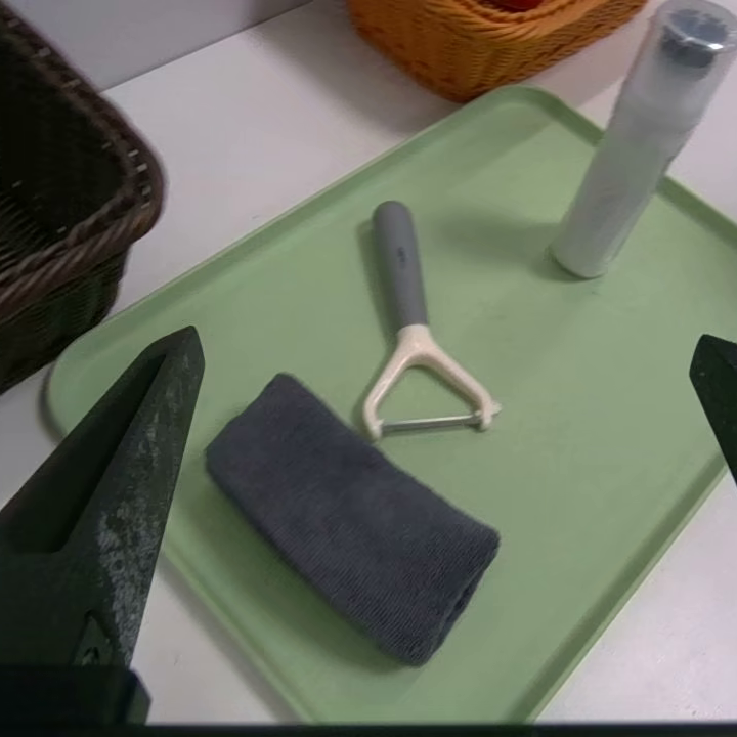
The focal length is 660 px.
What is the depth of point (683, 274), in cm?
40.7
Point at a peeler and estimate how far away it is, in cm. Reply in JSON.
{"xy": [416, 351], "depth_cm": 34.3}
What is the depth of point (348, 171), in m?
0.42
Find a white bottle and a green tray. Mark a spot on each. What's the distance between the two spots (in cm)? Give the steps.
White bottle: pixel (697, 37), depth ≈ 27.3 cm
Green tray: pixel (588, 474), depth ≈ 33.2 cm
Offset in the image plane ≈ 19.3 cm
Depth offset = 33.2 − 27.3 = 5.9 cm
Straight-line distance = √(offset in the image plane² + depth offset²) = √(19.3² + 5.9²) = 20.2 cm
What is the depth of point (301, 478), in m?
0.27
